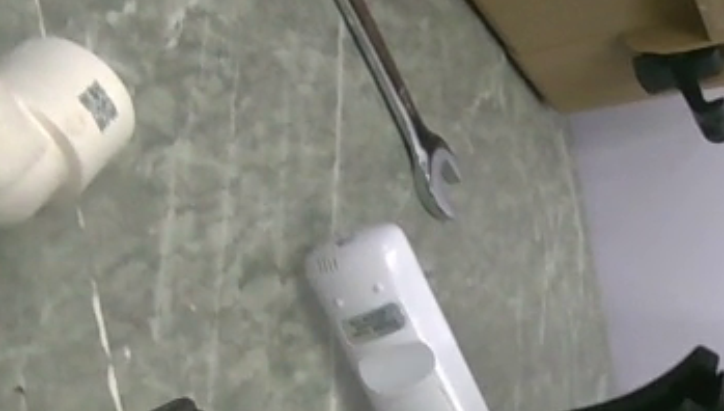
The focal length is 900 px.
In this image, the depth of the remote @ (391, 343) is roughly 366 mm.
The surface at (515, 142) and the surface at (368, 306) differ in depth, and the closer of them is the surface at (368, 306).
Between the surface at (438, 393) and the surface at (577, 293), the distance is 411 mm.
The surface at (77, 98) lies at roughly 258 mm from the camera.
